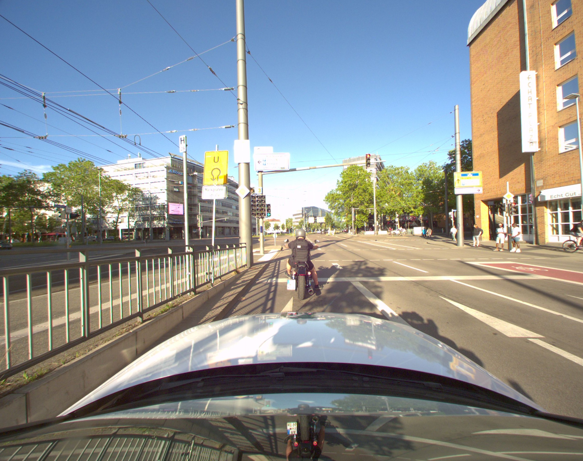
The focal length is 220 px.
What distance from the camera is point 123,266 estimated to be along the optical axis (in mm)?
2572

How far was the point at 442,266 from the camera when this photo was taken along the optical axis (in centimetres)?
886

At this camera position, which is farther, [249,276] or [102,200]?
[102,200]

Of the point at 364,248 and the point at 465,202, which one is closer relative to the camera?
the point at 364,248

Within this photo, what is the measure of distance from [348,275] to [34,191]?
61566 mm

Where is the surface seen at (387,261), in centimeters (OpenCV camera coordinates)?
(446, 152, 1057)

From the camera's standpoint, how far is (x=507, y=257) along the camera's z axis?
436 inches

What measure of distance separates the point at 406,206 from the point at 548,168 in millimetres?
47935

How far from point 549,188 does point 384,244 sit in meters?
12.0

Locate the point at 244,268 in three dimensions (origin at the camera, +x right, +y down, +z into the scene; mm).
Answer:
(-1954, 1478, 8405)

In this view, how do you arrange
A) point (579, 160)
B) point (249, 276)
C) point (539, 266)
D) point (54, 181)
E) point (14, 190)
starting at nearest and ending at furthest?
point (249, 276), point (539, 266), point (579, 160), point (14, 190), point (54, 181)

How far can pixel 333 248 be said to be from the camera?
18.4 metres

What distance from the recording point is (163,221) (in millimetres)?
64913

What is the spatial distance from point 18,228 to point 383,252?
10031cm

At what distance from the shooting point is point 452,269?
823 cm

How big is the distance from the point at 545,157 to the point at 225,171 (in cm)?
2188

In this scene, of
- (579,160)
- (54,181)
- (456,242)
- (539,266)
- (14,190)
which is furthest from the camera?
(54,181)

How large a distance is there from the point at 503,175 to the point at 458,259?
13826 mm

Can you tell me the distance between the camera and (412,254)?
1337cm

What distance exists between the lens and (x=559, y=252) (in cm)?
1197

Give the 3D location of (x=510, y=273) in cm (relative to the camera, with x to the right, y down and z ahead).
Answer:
(721, 146, 733)

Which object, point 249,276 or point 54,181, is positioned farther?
point 54,181

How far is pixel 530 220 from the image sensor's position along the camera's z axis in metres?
16.6
